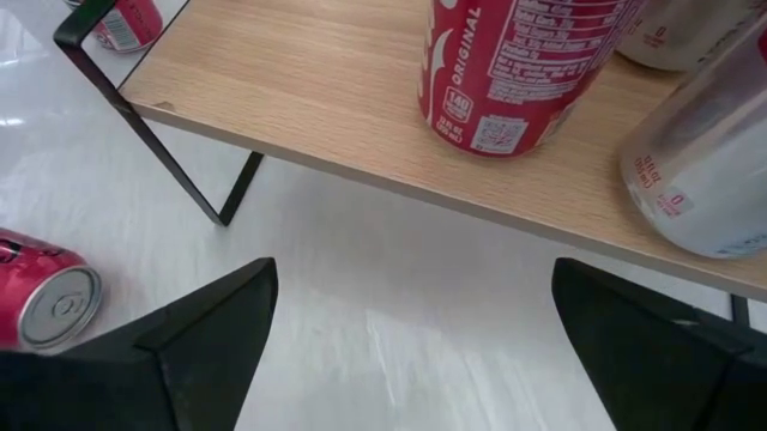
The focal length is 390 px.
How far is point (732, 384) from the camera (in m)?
0.062
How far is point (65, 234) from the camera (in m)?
0.304
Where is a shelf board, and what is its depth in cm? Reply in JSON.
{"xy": [281, 77], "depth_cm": 18.5}
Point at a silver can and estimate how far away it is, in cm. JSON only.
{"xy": [693, 151], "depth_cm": 12.7}
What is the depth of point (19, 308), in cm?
22.0
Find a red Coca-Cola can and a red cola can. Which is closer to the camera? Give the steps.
Red Coca-Cola can: at (49, 280), depth ≈ 23.2 cm
Red cola can: at (518, 53), depth ≈ 11.8 cm
Compare the depths: 11.8 < 23.2
Answer: red cola can
